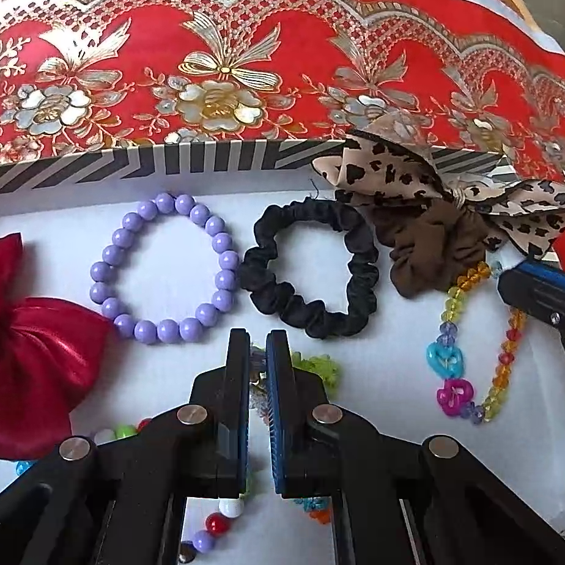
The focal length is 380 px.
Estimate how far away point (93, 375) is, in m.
0.128
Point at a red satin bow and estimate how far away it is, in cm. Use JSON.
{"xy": [9, 394], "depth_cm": 10.2}
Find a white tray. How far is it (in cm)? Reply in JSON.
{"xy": [274, 563], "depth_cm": 11.3}
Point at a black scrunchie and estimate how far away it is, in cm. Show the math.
Pixel: (274, 298)
Opposite edges: (294, 326), (338, 202)
Span in the image = √((338 - 294)² + (326 - 202)²) = 132 px
Physical span ≈ 5.9 cm
Distance from the camera = focal length · physical span / span in the image = 380 · 5.9 / 132 = 17.0 cm
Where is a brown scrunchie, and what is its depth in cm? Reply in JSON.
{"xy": [437, 243], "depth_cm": 15.7}
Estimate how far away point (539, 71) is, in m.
0.296
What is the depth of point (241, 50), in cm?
23.5
